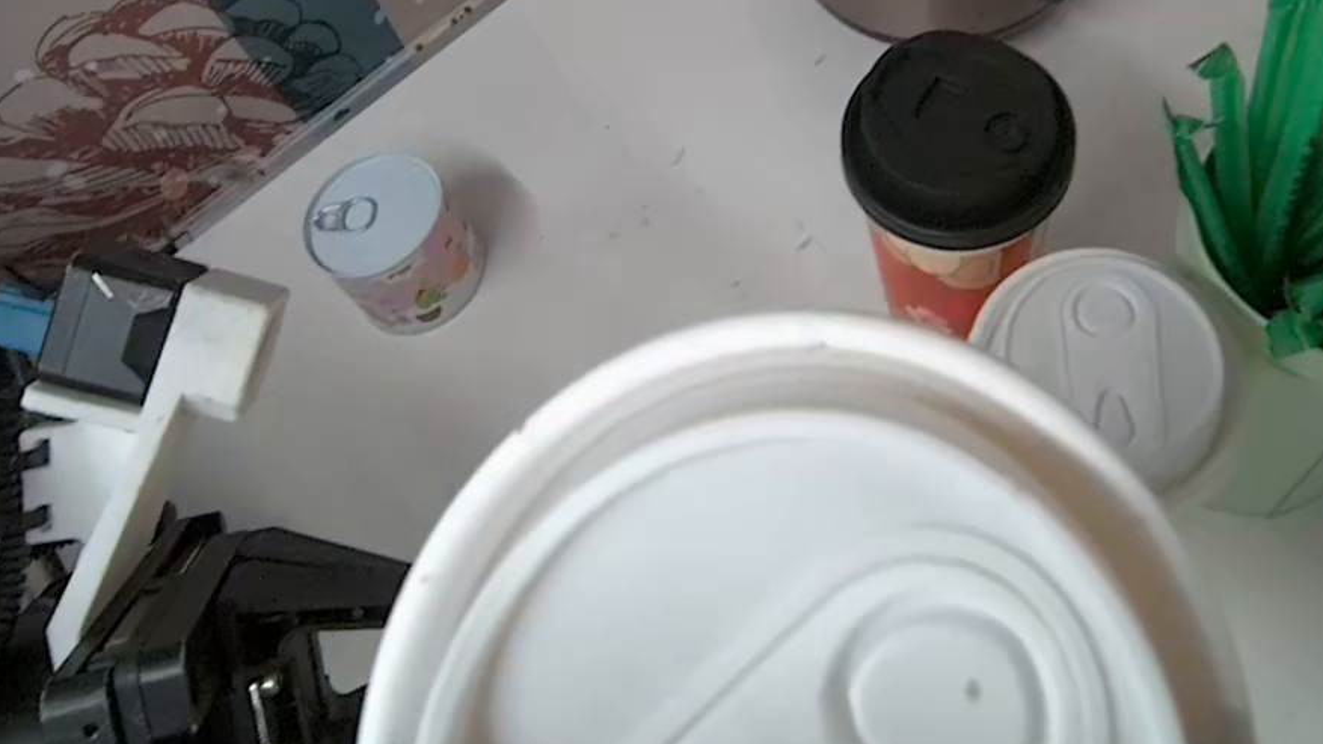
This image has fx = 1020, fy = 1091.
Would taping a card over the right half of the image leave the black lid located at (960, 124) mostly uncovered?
no
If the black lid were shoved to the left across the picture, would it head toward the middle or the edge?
the middle
